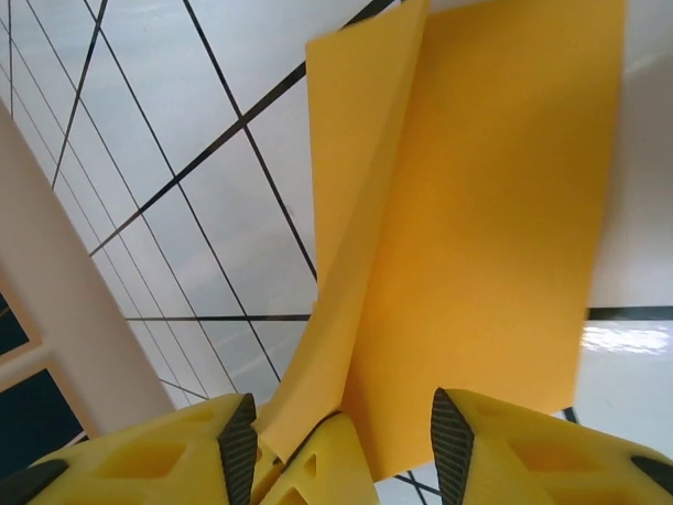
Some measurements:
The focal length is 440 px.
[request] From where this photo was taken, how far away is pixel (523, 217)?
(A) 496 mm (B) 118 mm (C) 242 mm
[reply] (B)
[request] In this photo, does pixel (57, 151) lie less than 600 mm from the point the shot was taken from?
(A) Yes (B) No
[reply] (A)
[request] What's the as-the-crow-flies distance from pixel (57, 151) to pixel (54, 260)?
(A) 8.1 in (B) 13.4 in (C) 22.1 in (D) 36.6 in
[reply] (A)
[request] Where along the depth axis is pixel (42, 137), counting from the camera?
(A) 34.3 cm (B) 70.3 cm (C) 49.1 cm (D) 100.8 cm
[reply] (C)
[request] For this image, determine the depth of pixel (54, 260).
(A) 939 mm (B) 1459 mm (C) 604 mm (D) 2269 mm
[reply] (C)
